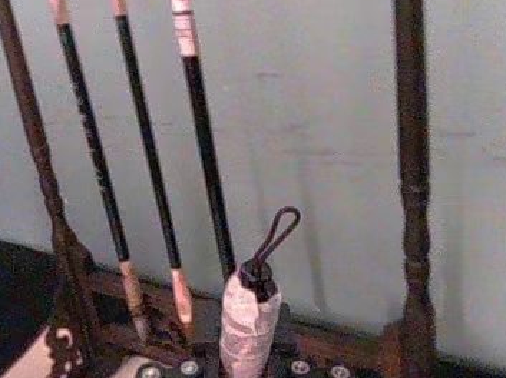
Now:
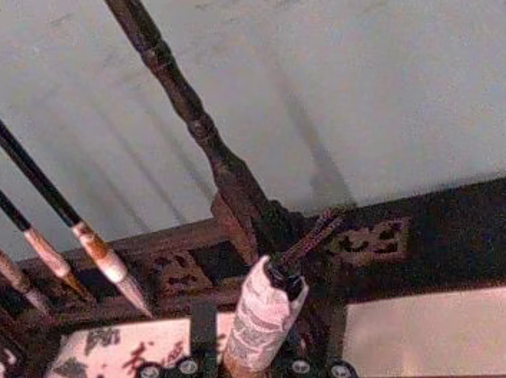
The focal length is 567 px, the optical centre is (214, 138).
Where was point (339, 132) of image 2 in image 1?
[485, 291]
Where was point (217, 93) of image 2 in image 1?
[382, 204]
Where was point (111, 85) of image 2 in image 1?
[280, 150]
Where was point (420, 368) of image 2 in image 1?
out of view
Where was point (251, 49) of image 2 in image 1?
[441, 183]
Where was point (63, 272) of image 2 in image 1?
[187, 319]
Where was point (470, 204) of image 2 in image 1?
out of view
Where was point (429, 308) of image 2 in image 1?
out of view
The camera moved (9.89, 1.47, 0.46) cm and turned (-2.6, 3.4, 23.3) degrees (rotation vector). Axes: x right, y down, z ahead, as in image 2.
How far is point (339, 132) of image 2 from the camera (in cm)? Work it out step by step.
In image 1: (485, 291)
Lens distortion: small
Corrected for the turn = (485, 291) rotated by (2.6, -3.4, -23.3) degrees = (476, 152)
Shift in x = 476 - 339 = 137 px
Pixels from centre = 476 - 214 = 262 px
Depth = (focal length * move right - pixels from centre * move ahead) / shift = (567 * 9.89 - 262 * 0.46) / 137 = (5607.63 - 120.52) / 137 = 5487.11 / 137 = 40.1 cm
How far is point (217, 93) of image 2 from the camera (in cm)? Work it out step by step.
In image 1: (382, 204)
Lens distortion: small
Corrected for the turn = (382, 204) rotated by (2.6, -3.4, -23.3) degrees = (354, 114)
Shift in x = 354 - 217 = 137 px
Pixels from centre = 354 - 214 = 140 px
Depth = (focal length * move right - pixels from centre * move ahead) / shift = (567 * 9.89 - 140 * 0.46) / 137 = (5607.63 - 64.4) / 137 = 5543.23 / 137 = 40.5 cm
